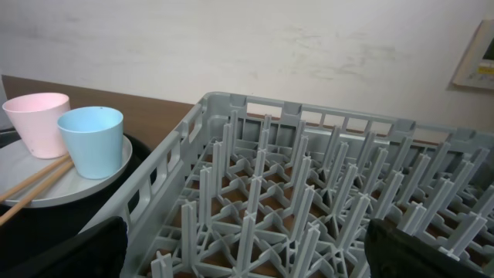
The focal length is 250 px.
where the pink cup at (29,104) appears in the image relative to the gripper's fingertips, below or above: above
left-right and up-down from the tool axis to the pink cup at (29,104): left 329 millimeters, down 39 millimeters
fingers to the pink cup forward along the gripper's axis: 290 millimeters
